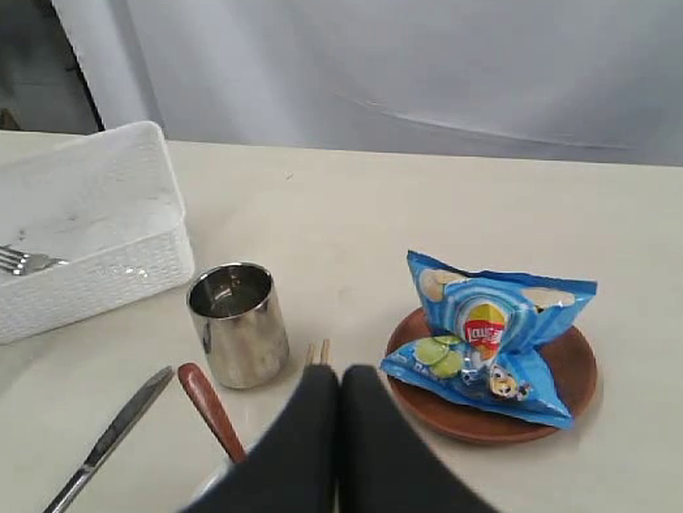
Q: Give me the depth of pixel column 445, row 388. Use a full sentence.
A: Seen from the camera, pixel column 445, row 388 lies at a depth of 44.6 centimetres.
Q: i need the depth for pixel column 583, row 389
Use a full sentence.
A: From the look of it, pixel column 583, row 389 is 44.4 centimetres from the camera.
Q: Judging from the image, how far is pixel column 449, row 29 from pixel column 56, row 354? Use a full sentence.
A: As the crow flies, pixel column 449, row 29 to pixel column 56, row 354 is 69.3 centimetres.
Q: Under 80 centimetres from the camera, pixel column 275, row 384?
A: yep
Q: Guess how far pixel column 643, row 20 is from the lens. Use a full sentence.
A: Along the camera's viewing axis, pixel column 643, row 20 is 83.6 centimetres out.
